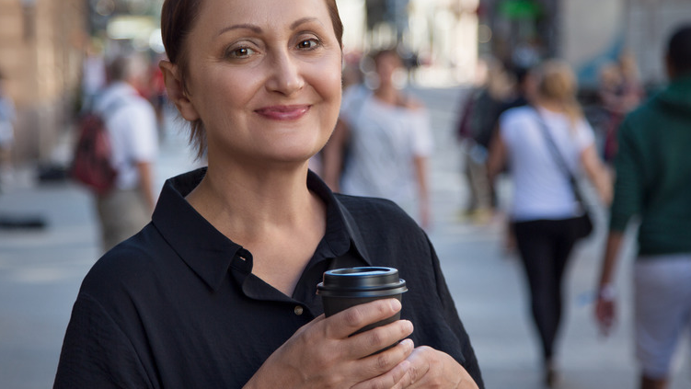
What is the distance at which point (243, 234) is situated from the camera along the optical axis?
6.21ft

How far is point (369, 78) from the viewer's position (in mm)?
32627

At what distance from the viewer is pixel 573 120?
289 inches

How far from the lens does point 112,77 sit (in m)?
8.09

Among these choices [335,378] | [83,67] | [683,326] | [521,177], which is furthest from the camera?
[83,67]

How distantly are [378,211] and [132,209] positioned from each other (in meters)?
5.68

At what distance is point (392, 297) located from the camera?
159 cm

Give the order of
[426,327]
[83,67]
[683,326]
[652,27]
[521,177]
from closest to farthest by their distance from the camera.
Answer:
[426,327]
[683,326]
[521,177]
[652,27]
[83,67]

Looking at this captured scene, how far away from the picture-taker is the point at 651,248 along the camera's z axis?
16.4ft

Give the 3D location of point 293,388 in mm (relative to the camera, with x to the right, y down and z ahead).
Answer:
(-82, 302, 1665)

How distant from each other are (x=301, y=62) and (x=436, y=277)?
20.4 inches

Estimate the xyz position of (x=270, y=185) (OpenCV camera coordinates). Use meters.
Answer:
(-0.13, -0.02, 1.91)

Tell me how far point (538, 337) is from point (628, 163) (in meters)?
2.17

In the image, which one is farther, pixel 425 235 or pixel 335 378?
pixel 425 235

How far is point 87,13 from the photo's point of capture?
51.0 m

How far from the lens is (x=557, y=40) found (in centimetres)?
5275

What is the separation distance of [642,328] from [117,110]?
4106 millimetres

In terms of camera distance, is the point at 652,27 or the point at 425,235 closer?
the point at 425,235

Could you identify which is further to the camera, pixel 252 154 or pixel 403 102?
pixel 403 102

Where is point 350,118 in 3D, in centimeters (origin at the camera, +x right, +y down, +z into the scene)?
(3, -58, 810)

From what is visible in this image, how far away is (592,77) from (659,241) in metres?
27.2

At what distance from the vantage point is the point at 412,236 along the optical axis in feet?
6.77

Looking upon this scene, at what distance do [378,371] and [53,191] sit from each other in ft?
54.4
